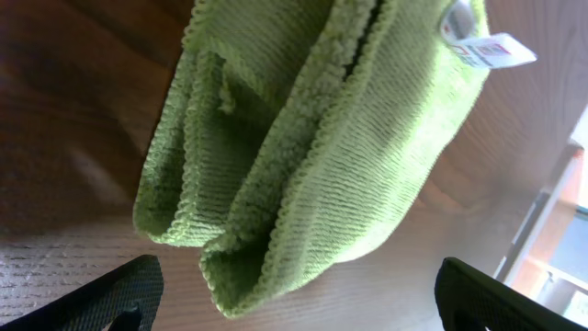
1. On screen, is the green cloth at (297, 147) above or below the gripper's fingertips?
Above.
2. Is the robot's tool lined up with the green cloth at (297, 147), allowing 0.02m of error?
Nope.
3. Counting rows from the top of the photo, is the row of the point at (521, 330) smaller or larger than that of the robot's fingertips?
Larger.
